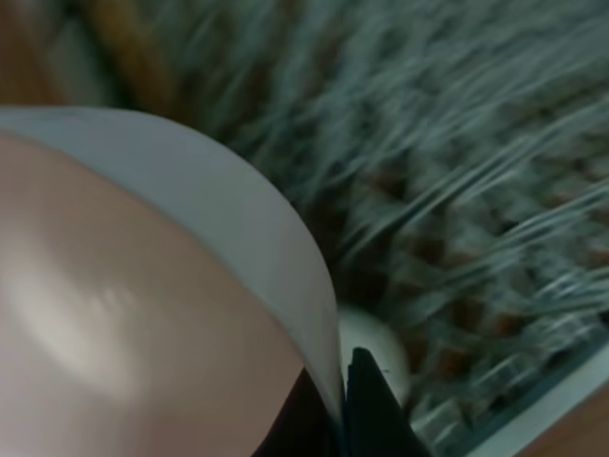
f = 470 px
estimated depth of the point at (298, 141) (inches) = 13.4
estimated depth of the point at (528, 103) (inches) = 14.6
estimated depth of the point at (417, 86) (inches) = 14.2
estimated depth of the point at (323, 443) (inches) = 2.5
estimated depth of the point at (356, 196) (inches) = 13.2
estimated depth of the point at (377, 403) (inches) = 2.8
